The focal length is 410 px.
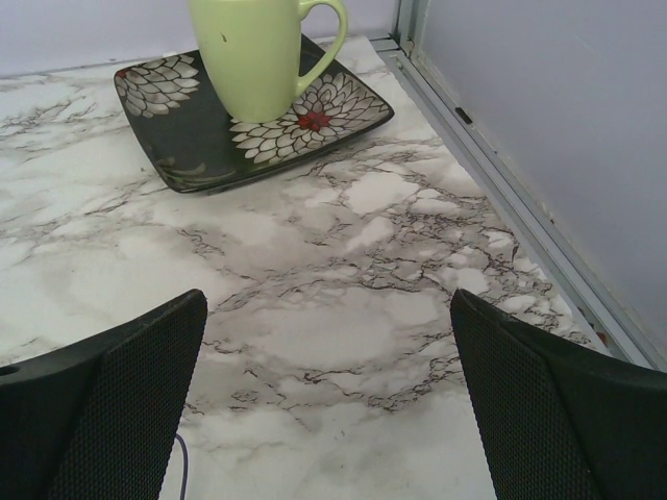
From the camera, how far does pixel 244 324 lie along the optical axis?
0.801 ft

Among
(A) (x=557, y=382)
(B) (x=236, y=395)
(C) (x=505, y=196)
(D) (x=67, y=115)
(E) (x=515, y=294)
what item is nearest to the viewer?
(A) (x=557, y=382)

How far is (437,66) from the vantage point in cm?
50.2

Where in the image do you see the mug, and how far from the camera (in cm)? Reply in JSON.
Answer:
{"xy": [255, 51], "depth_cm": 29.3}

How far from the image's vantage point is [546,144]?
354mm

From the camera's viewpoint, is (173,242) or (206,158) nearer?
(173,242)

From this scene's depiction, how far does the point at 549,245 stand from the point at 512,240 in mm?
54

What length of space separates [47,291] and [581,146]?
1.300ft

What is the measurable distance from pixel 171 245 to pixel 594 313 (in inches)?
11.69

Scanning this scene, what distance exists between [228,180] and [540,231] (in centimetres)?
24.5

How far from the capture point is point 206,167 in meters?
0.315

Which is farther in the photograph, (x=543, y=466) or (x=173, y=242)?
(x=173, y=242)

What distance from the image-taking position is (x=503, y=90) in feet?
1.295

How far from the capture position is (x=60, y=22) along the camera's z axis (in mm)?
432

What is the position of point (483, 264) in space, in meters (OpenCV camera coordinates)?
(0.099, 0.008, 0.274)

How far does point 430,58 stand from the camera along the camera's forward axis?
51.4 centimetres

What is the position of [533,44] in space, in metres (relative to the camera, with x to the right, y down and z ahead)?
(0.168, -0.177, 0.345)

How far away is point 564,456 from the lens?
0.260ft
